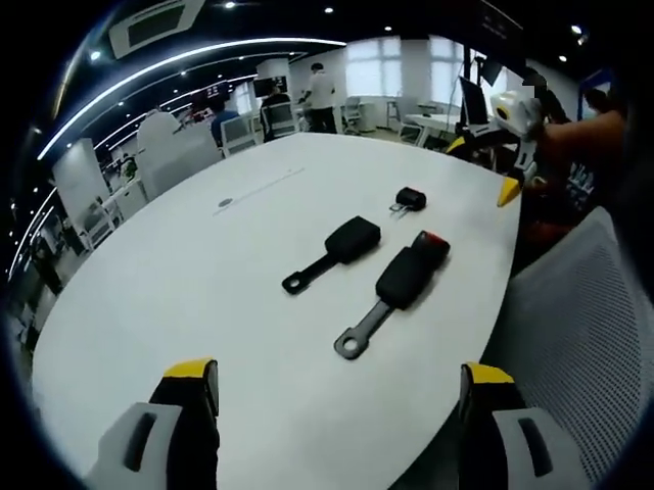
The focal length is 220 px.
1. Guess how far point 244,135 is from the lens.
1796mm
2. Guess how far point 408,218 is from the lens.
370mm
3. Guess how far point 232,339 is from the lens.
228mm
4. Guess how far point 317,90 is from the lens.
2306mm
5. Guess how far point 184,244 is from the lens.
378mm
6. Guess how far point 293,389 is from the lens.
186mm
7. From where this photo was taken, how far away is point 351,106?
3375mm
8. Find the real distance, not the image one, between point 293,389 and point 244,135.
2306mm
